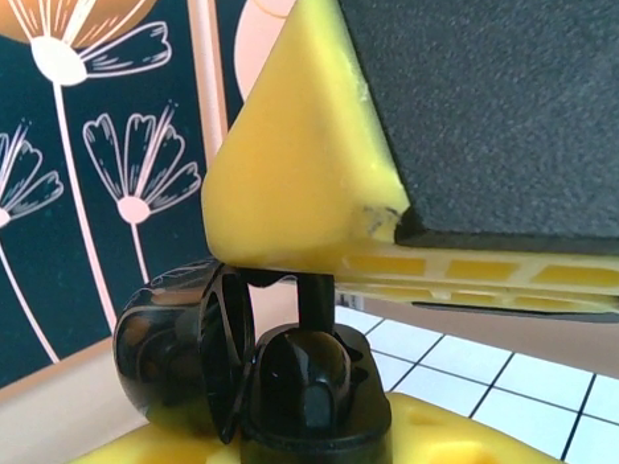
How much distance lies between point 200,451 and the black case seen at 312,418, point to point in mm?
16 mm.
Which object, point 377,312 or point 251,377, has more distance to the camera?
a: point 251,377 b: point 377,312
b
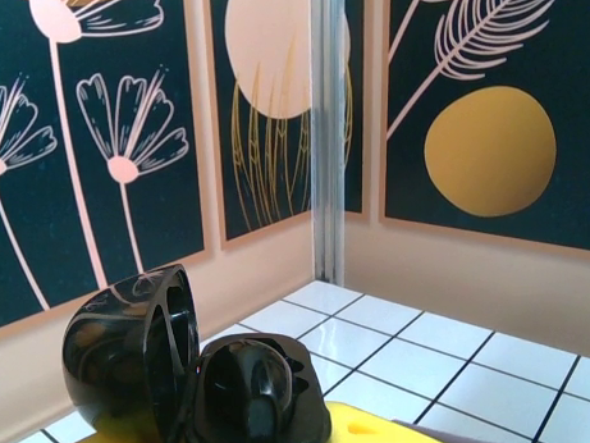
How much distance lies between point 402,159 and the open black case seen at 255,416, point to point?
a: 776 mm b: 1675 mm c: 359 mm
a
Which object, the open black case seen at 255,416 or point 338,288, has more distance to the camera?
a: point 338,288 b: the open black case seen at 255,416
a
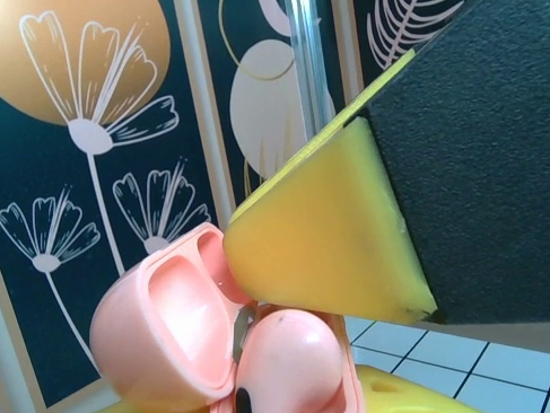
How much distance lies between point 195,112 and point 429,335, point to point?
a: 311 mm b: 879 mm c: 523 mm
c
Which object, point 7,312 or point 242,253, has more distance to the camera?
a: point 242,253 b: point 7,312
b
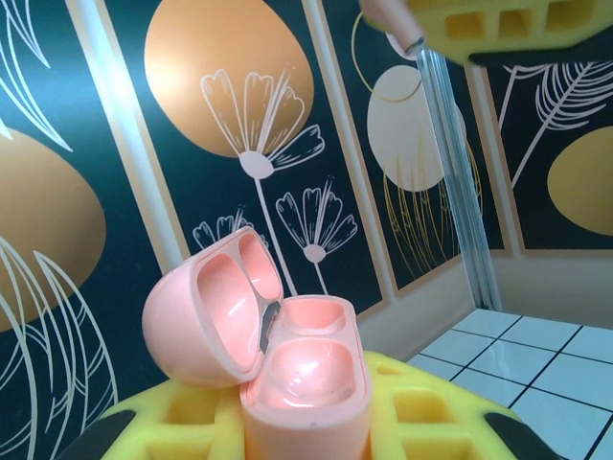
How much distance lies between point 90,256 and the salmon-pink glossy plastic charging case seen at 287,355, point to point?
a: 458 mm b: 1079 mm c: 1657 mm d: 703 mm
a
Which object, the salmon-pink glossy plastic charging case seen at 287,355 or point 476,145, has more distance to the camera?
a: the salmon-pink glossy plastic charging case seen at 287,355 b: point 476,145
b
